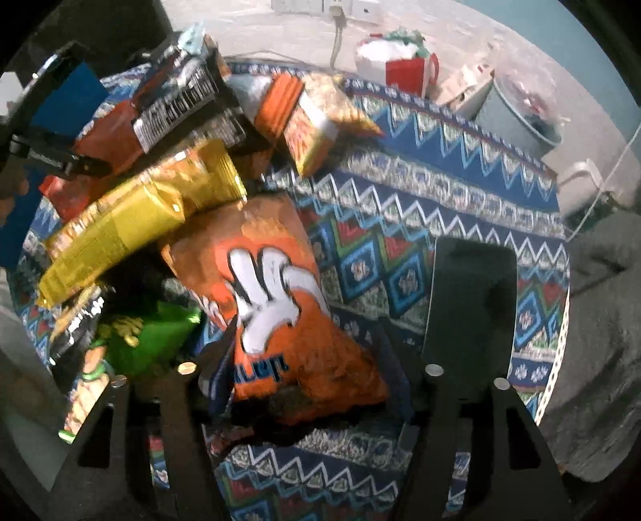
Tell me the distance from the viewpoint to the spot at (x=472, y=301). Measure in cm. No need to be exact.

14 centimetres

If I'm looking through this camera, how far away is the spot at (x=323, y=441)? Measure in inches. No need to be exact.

5 inches

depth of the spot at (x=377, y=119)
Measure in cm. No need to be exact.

18 centimetres

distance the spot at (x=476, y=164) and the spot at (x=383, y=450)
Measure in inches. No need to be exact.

9 inches

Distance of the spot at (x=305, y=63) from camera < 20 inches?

No

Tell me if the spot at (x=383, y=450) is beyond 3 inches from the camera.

Yes

